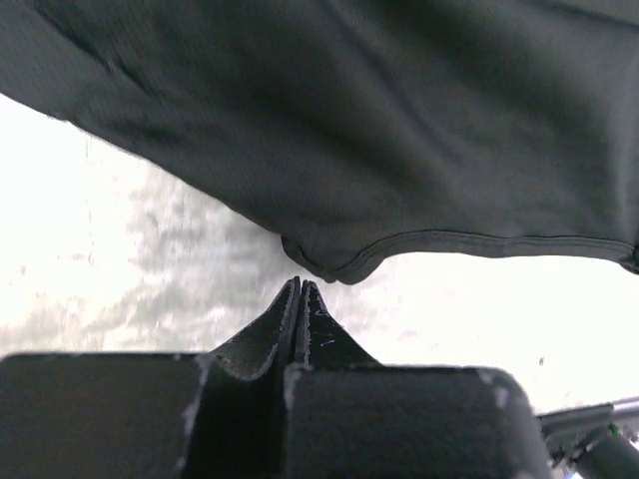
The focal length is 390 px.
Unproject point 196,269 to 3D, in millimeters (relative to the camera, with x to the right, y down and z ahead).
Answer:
(-50, 11, 161)

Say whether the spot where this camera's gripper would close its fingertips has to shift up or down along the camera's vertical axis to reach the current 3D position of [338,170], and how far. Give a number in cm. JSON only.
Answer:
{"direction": "up", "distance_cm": 4.7}

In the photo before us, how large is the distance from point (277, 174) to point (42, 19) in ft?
0.27

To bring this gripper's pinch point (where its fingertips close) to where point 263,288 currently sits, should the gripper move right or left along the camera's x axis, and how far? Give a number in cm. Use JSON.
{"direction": "left", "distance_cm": 1.9}

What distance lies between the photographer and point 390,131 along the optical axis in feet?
0.51

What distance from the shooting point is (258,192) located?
0.487 ft

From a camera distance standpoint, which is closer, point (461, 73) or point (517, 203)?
point (461, 73)

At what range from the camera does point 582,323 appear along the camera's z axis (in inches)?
12.05

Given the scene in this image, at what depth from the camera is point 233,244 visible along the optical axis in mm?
161

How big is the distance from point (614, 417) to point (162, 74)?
1.778 feet

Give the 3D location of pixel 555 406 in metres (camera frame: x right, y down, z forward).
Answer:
(0.227, 0.157, 0.369)

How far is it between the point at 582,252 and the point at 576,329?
9.5cm

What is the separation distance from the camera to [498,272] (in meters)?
0.23

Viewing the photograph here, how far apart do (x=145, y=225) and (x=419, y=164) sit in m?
0.11

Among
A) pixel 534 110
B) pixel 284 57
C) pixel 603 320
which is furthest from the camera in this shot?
pixel 603 320

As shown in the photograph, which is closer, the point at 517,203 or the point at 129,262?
the point at 129,262

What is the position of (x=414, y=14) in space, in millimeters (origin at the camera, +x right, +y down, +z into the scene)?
(35, -81, 138)

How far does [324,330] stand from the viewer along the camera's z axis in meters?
0.09

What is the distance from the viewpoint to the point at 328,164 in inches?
6.18

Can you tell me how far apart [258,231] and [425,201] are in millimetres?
79

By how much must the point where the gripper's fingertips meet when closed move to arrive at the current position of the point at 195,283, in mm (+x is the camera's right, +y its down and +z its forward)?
(-46, 0, 14)

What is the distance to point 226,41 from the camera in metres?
0.12

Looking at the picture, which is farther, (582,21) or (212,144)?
(582,21)

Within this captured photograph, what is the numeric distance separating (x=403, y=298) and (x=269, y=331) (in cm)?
13.7

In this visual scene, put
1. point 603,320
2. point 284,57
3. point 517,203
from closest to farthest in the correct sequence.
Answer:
point 284,57 < point 517,203 < point 603,320

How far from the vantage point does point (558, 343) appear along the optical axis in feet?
1.01

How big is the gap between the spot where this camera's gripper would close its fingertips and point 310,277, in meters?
0.04
